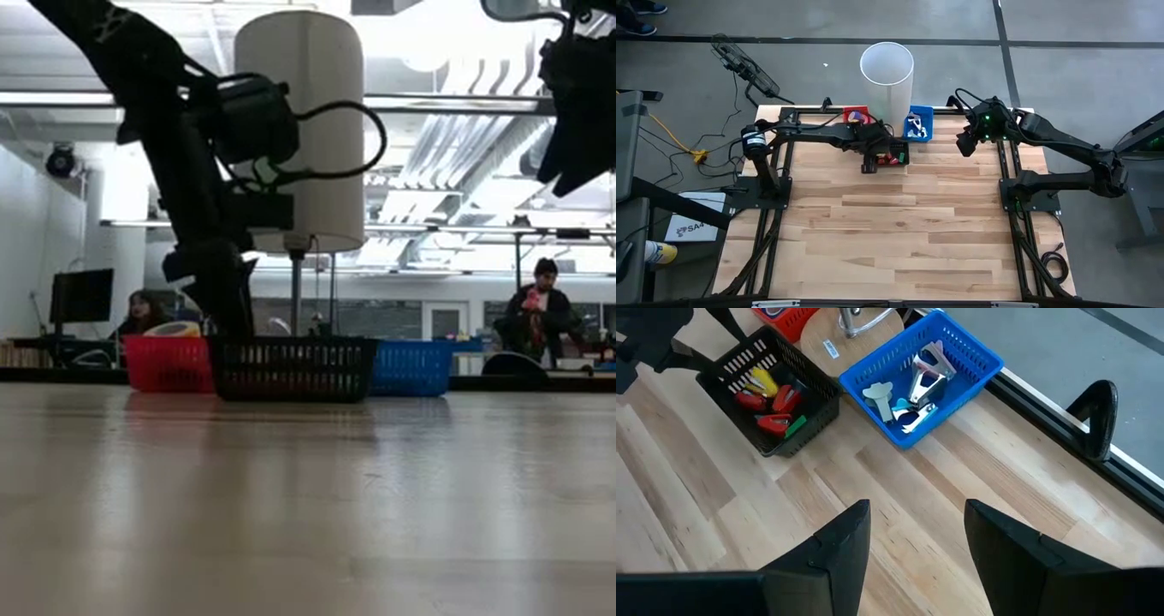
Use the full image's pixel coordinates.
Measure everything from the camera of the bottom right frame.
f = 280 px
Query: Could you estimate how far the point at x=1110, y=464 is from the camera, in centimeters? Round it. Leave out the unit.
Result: 30
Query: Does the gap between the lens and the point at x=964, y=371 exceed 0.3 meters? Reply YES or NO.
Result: YES
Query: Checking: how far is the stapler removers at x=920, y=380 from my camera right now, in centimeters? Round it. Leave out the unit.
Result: 35
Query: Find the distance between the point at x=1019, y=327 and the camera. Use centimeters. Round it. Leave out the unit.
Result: 142
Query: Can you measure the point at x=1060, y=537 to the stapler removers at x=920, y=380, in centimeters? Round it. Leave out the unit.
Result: 24
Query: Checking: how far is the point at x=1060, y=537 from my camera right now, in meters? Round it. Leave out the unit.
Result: 0.29
